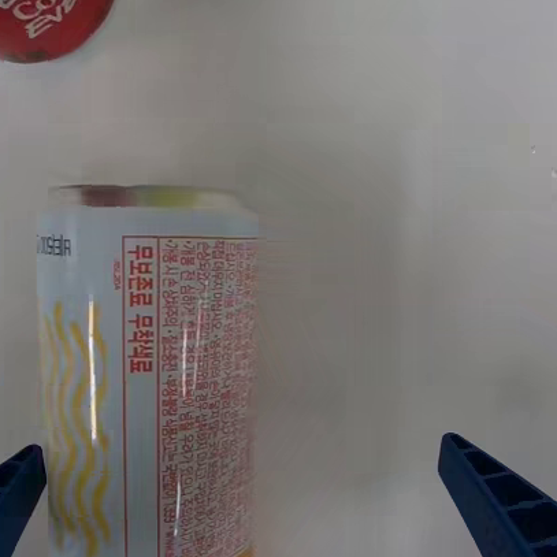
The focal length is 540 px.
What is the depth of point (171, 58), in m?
0.15
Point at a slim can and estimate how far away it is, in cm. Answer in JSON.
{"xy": [148, 340], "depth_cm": 10.8}
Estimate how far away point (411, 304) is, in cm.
15.7
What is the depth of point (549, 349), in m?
0.16
